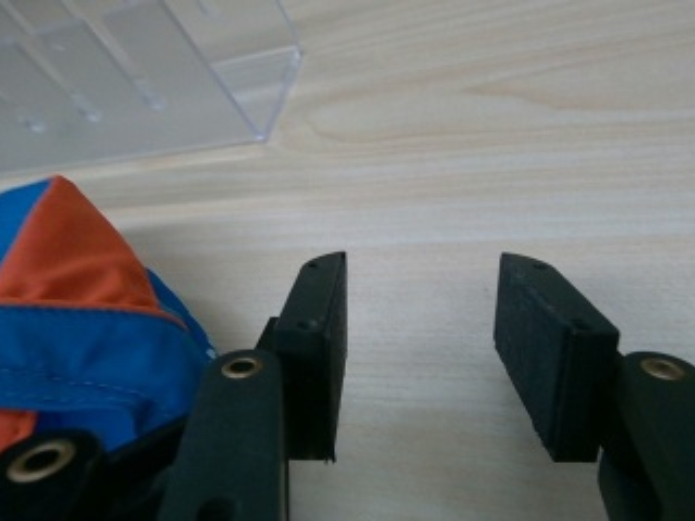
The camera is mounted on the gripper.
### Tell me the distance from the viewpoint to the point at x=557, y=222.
The depth is 13.0 centimeters.

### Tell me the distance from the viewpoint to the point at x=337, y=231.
The depth is 16.3 centimeters.

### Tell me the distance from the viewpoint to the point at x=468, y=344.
The depth is 12.3 centimeters.

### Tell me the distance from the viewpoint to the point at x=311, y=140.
The depth is 19.6 centimeters.

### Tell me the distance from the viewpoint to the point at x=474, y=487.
The depth is 10.6 centimeters.

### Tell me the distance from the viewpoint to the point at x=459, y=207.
The depth is 14.7 centimeters.

